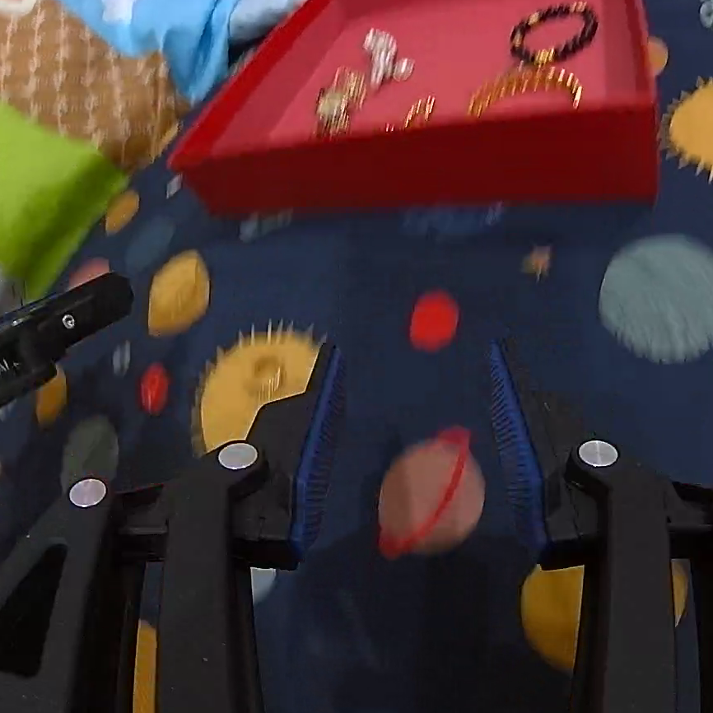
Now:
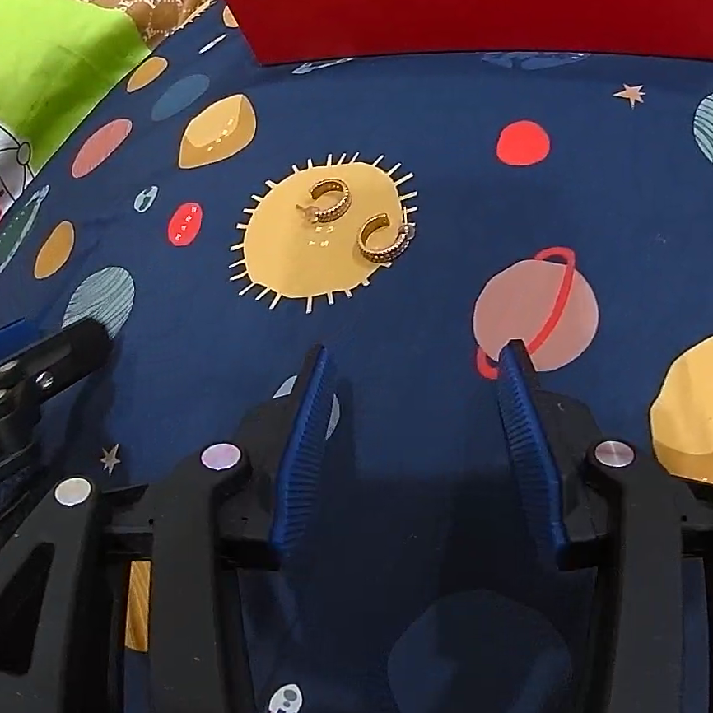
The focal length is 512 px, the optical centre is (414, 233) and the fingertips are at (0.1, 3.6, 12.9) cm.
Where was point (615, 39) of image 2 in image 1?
[532, 192]
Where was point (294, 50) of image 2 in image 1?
[241, 206]
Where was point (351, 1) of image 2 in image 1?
[284, 168]
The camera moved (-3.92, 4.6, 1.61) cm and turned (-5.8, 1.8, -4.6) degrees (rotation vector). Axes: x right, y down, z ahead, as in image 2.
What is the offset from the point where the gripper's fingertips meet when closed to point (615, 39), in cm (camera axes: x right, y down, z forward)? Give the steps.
Same point in image 1: (532, 192)
Lens distortion: too large to triangulate
Estimated depth ≈ 18.5 cm
Right of the camera ≈ 8.1 cm
Down from the camera ≈ -7.8 cm
Offset = (right, down, depth) − fingertips = (8.1, -7.8, 18.5) − (0.1, 3.6, 12.9) = (8.0, -11.4, 5.6) cm
Between the fingers? no
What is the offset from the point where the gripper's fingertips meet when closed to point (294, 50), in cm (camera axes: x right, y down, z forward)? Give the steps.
Same point in image 1: (241, 206)
Lens distortion: too large to triangulate
Estimated depth ≈ 24.6 cm
Right of the camera ≈ -6.2 cm
Down from the camera ≈ -9.4 cm
Offset = (right, down, depth) − fingertips = (-6.2, -9.4, 24.6) − (0.1, 3.6, 12.9) = (-6.3, -13.0, 11.7) cm
Between the fingers? no
